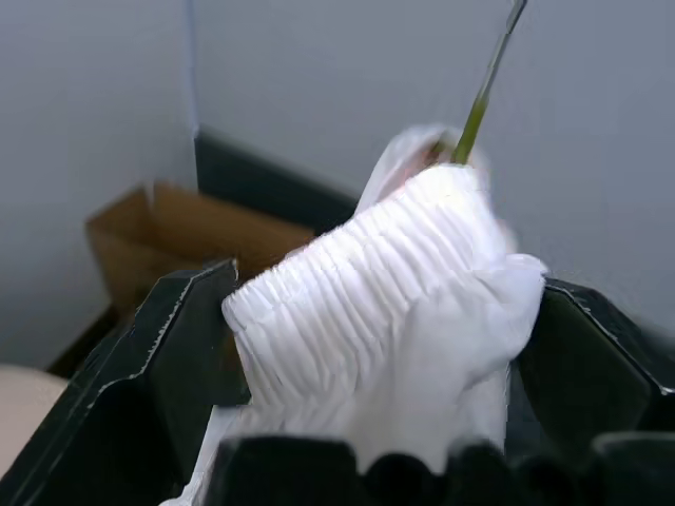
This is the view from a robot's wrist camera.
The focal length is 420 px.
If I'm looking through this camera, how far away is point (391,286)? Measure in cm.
8cm.
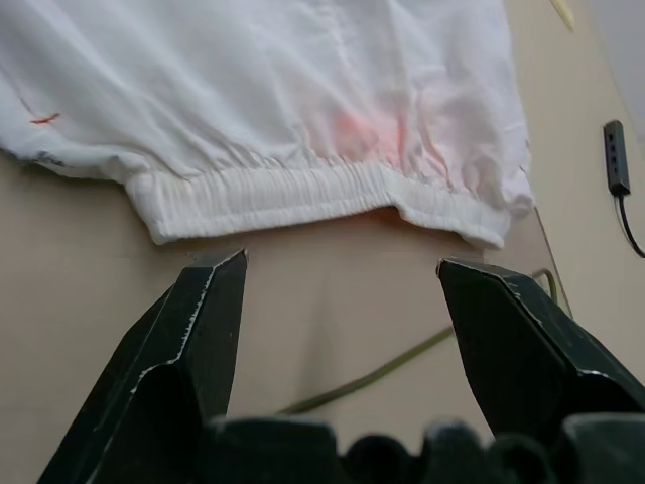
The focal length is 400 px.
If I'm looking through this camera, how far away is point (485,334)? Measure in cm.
8cm.
